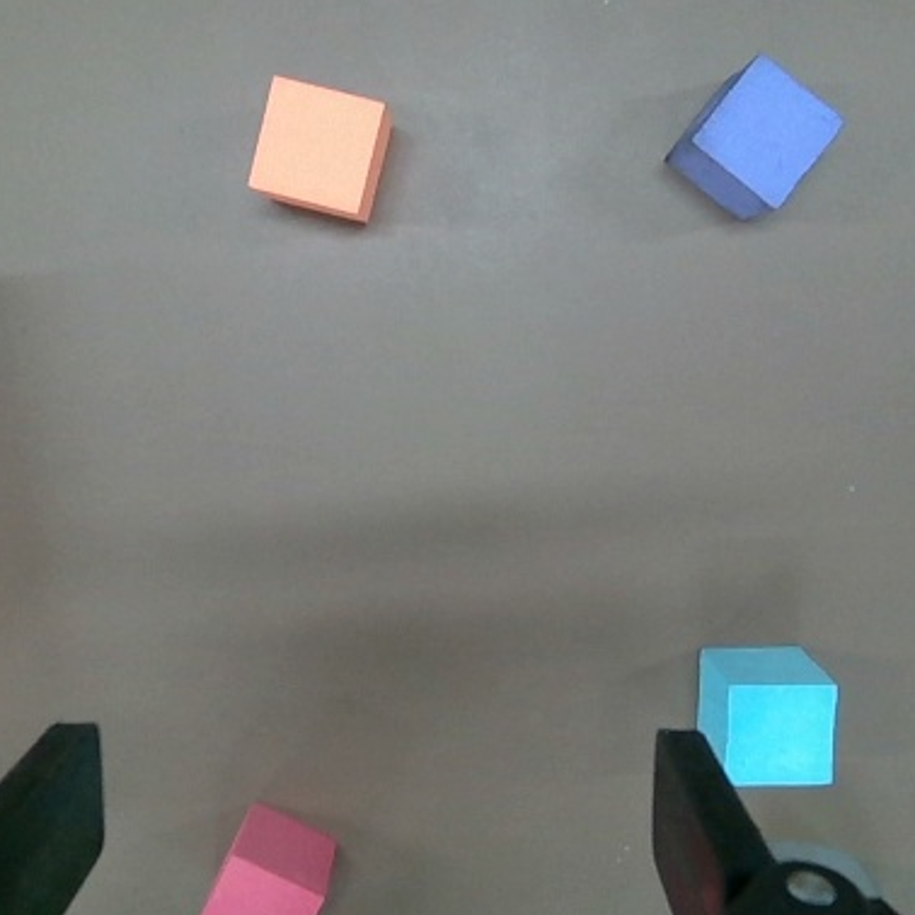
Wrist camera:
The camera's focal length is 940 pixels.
Should I tell a person facing the camera to turn to their left from the resting block near (x=763, y=129) to find the orange cube near (x=323, y=141)?

no

Suppose someone rolled the orange cube near (x=323, y=141) directly at the resting block near (x=763, y=129). Would it head toward the left or right of the photo?

right

Reading the photo left to right like a line of English text, do you come to the table block near (x=269, y=892) after or before the photo's centre?

before

If the image is covered over from the bottom upward, is the orange cube near (x=323, y=141) hidden before the table block near (x=269, y=892)?

no

